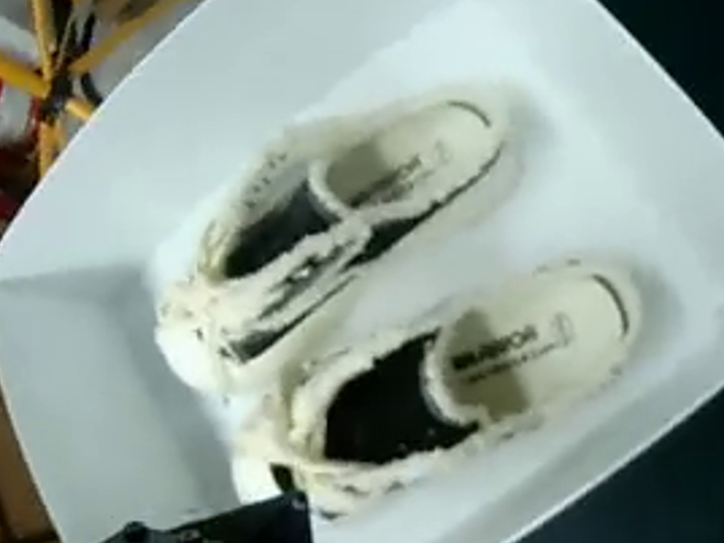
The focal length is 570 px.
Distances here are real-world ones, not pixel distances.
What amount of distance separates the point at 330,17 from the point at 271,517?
30.8cm

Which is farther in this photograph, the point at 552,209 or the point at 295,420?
the point at 552,209

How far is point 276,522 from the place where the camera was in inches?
3.66

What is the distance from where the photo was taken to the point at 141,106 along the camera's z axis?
1.025 ft

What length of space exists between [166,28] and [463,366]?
5.429 ft

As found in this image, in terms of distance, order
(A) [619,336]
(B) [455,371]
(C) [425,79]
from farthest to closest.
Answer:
(C) [425,79]
(B) [455,371]
(A) [619,336]

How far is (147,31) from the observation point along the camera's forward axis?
5.312ft

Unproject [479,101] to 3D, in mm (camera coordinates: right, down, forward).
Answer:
(66, -101, 322)

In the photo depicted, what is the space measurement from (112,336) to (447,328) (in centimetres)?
28.3

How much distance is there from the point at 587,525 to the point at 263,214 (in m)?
0.262

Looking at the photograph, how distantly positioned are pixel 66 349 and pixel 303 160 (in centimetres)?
21.7

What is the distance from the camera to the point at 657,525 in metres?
0.278

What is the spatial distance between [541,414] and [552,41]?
198 millimetres

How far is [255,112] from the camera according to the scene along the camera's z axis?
0.372 metres

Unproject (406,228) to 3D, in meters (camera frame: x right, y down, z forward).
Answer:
(0.024, -0.023, 0.309)

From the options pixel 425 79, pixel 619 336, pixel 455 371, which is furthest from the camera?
pixel 425 79

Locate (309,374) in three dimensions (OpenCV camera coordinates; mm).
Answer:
(-29, 54, 301)

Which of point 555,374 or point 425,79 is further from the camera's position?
point 425,79

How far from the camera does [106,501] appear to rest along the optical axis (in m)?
0.310

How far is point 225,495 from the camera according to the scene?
38.6 centimetres

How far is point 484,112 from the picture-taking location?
32.0 cm

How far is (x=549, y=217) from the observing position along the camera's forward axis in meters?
0.327

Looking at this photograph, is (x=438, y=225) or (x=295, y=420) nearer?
(x=295, y=420)
